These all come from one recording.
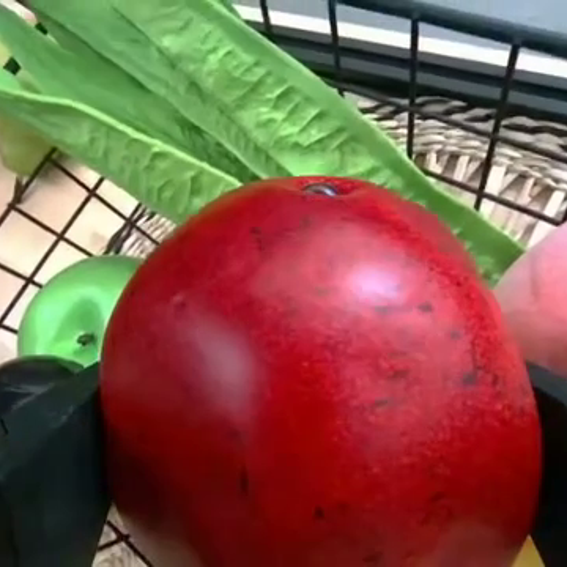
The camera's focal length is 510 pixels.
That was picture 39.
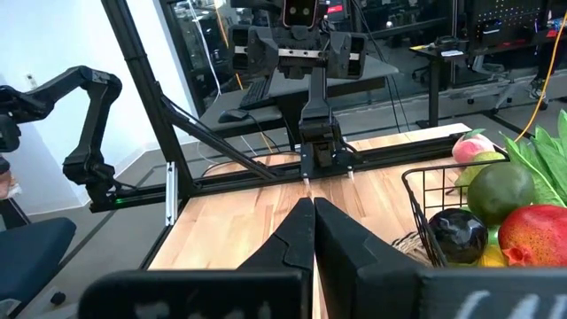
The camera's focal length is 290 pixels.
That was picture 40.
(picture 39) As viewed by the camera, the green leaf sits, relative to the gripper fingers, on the left.
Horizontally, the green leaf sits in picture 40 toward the right.
